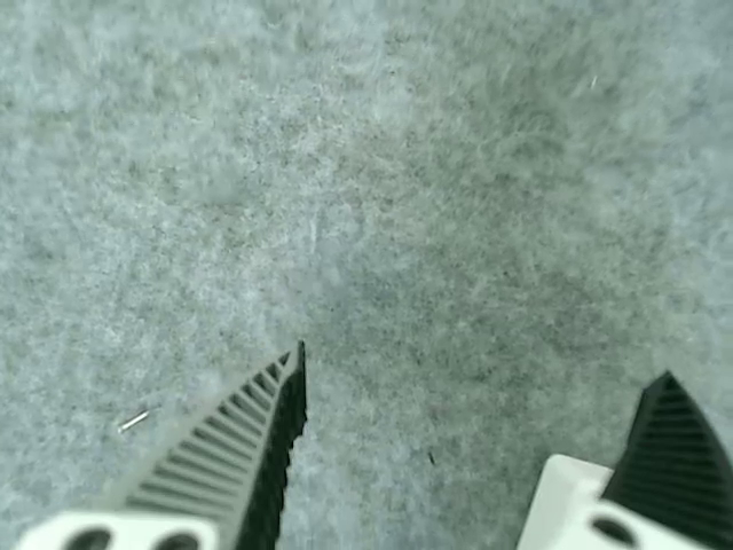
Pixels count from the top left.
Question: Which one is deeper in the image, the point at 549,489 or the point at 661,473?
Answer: point at 549,489

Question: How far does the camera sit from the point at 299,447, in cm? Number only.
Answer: 14.1

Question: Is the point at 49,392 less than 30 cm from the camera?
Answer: yes

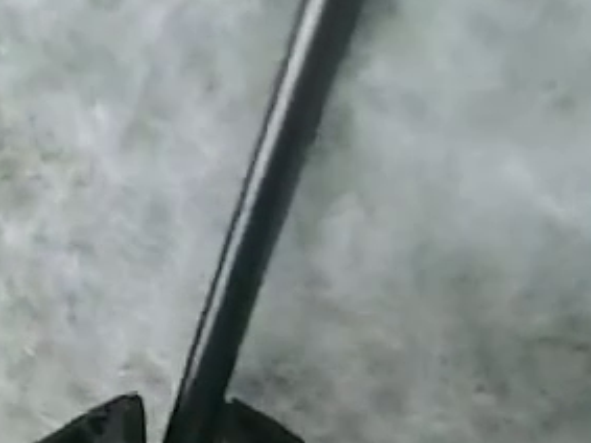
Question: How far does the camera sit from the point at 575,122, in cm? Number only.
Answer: 10.2

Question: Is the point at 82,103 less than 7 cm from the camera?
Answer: no

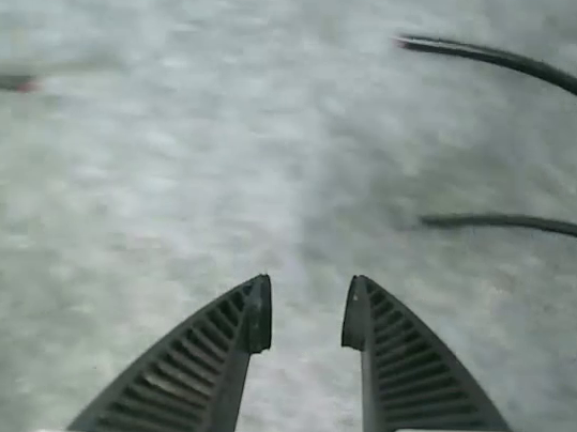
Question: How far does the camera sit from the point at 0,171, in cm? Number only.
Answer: 19.2

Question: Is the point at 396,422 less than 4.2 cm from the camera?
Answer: no

